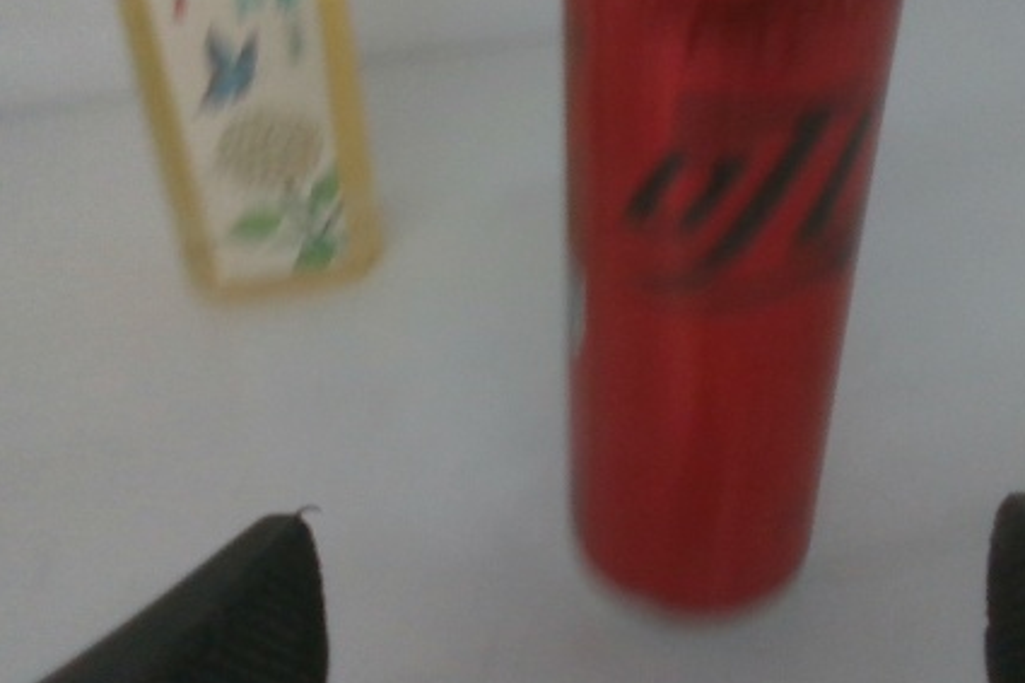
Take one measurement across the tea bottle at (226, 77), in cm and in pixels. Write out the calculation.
Real size ≈ 5.9 cm
Edge pixels: (139, 92), (356, 56)
Apparent size = sqrt((356 - 139)^2 + (92 - 56)^2) = 220 px
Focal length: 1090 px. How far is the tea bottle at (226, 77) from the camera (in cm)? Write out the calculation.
Depth = focal length * real size / apparent size = 1090 * 5.9 / 220 = 29.2 cm
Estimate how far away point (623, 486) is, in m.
0.223
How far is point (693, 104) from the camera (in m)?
0.166
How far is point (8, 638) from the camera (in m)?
0.237
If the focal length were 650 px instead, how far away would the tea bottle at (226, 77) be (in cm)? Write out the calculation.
Depth = focal length * real size / apparent size = 650 * 5.9 / 220 = 17.4 cm
